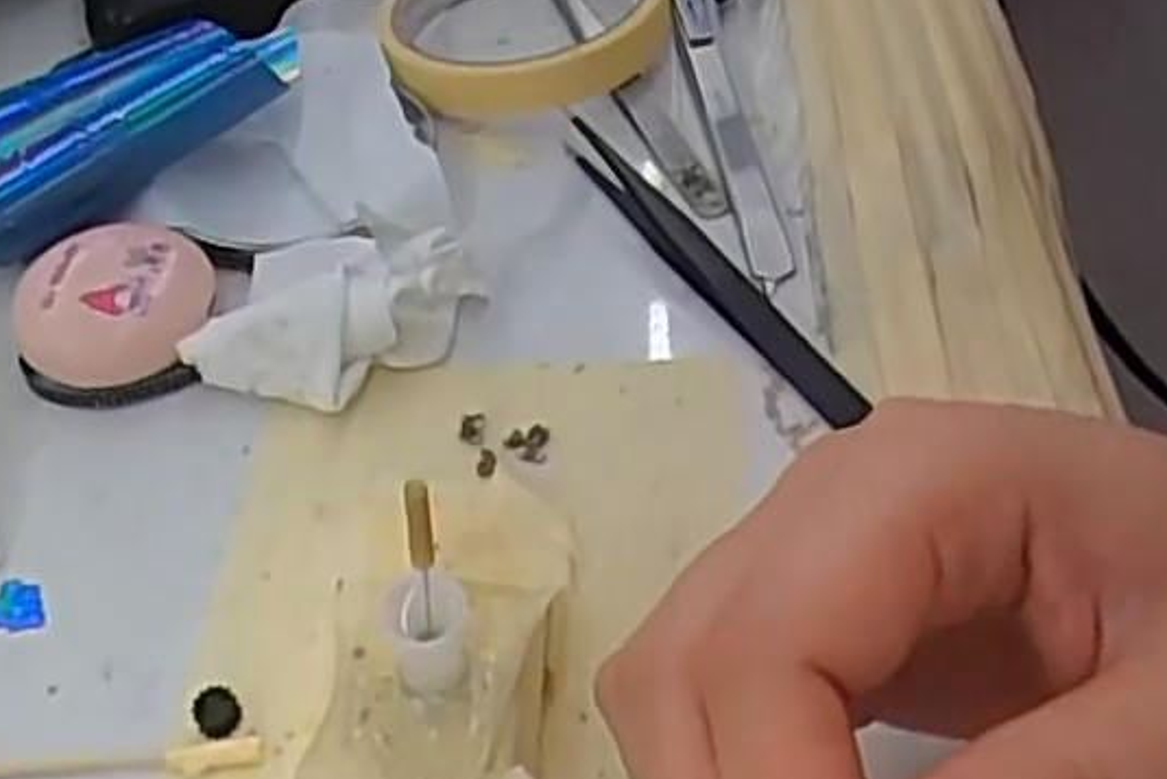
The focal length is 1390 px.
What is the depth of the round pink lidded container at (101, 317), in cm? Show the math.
Endpoints: (12, 306), (214, 306)
Actual size ≈ 5.0 cm
Size in pixels = 214 − 12 = 202 px
Distance = focal length × actual size ÷ size in pixels = 1390 × 5.0 ÷ 202 = 34.4 cm
